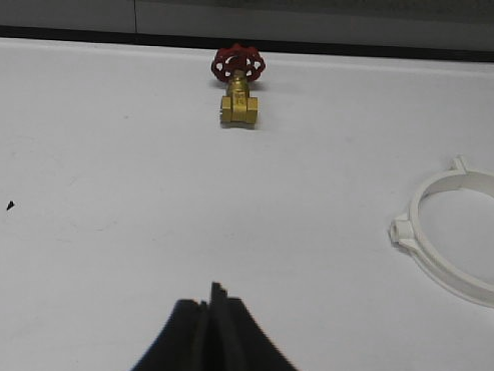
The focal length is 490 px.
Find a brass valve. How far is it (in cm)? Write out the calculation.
Position in the image: (236, 65)
Edges: (236, 121), (239, 44)
Span in the image = sqrt((239 - 236)^2 + (121 - 44)^2) = 77 px
Actual span ≈ 7.4 cm
Distance from the camera = focal length * actual span / span in the image = 490 * 7.4 / 77 = 47.1 cm
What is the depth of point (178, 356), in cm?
9.2
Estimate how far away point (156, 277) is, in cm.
36.6
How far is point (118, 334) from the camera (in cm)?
33.7
